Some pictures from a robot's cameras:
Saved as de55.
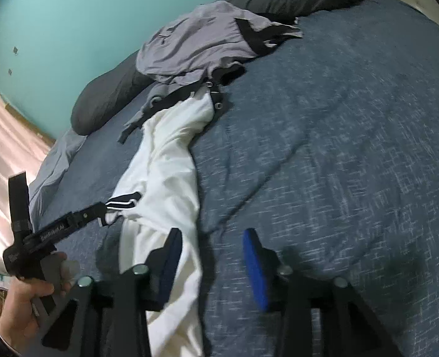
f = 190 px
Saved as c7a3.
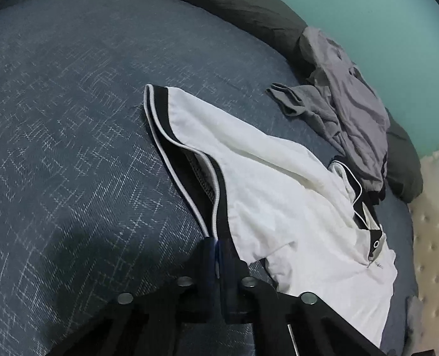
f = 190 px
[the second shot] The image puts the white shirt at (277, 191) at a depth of 172 millimeters.
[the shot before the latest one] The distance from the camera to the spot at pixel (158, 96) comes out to 484 millimeters.
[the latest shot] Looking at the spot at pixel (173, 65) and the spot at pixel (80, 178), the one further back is the spot at pixel (173, 65).
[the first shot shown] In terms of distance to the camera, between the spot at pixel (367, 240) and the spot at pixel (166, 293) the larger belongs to the spot at pixel (367, 240).
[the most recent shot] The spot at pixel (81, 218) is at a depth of 83 millimeters.
